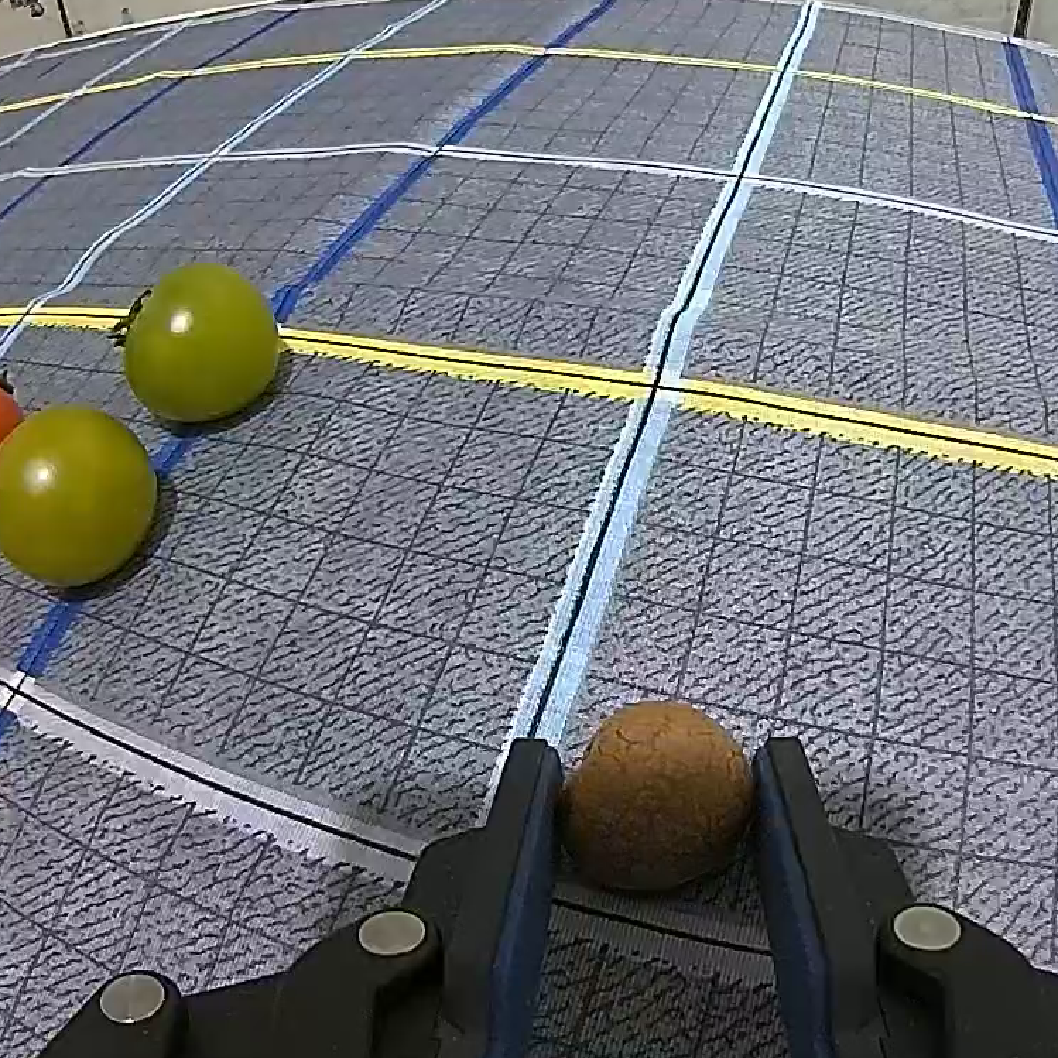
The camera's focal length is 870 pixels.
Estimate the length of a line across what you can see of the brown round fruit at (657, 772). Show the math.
Real size: about 2.7 cm
Opposite edges: (657, 699), (657, 894)
Apparent size = 894 - 699 = 195 px
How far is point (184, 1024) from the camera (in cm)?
6.3
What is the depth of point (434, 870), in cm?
9.0
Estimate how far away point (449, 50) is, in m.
0.346
